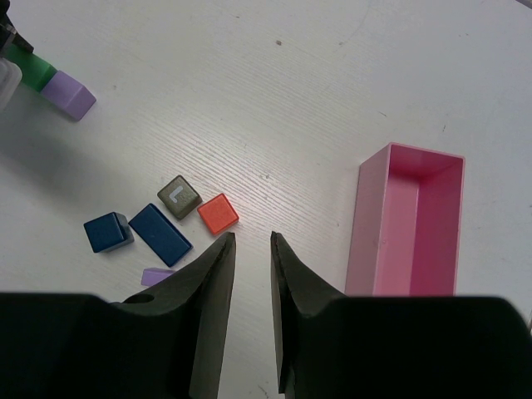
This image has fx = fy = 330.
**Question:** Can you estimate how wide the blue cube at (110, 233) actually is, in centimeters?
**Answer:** Approximately 3.6 centimeters

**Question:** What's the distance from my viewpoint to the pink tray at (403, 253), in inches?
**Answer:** Approximately 13.7 inches

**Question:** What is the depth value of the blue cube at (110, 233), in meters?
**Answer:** Approximately 0.295 meters

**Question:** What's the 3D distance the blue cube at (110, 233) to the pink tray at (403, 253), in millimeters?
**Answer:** Approximately 295 millimeters

